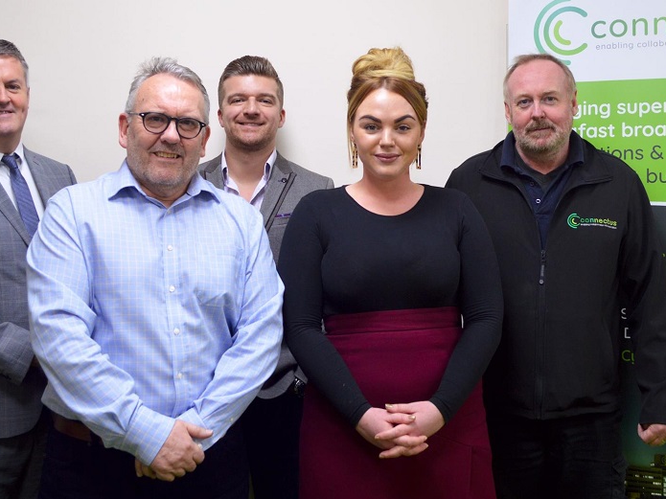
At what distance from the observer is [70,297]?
1.64 m

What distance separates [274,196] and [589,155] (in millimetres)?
1099

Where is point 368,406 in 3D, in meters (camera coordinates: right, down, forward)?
(0.09, 0.41, 1.76)

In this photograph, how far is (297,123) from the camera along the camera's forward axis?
292cm

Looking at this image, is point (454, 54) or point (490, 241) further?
point (454, 54)

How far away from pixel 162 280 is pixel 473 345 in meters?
0.84

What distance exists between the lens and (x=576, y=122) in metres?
2.65

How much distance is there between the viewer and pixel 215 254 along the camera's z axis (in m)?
1.79

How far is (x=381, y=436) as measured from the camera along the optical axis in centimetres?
171

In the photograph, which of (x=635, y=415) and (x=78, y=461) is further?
(x=635, y=415)

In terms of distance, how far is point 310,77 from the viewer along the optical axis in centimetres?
292

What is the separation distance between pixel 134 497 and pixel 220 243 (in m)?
0.69

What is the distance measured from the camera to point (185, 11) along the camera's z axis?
9.73 feet

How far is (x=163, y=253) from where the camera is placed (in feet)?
5.73

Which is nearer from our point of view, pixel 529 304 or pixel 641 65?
pixel 529 304

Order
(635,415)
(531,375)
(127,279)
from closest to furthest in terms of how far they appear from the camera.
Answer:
(127,279) < (531,375) < (635,415)

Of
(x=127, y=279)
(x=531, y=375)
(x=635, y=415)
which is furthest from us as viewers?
(x=635, y=415)

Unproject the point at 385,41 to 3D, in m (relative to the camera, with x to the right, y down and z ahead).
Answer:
(0.22, -0.88, 2.90)

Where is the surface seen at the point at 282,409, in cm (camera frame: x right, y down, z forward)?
(-18, 56, 237)

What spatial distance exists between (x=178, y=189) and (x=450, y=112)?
1430 millimetres

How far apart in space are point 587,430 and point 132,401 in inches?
55.6

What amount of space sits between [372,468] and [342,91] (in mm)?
1687

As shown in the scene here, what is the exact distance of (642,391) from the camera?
226cm
